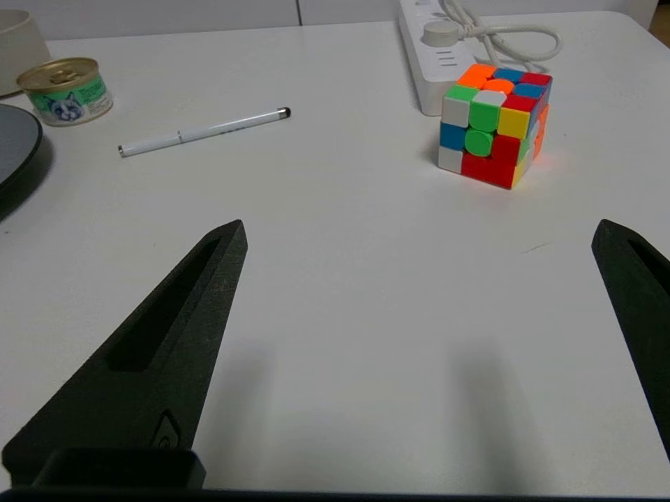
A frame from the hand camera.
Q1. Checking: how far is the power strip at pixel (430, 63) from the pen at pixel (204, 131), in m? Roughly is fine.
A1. Approximately 0.21m.

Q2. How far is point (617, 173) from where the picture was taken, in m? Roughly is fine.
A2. Approximately 0.30m.

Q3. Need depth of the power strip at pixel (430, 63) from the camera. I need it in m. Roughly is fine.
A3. Approximately 0.40m.

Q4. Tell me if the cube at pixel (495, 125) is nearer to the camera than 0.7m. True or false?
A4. True.

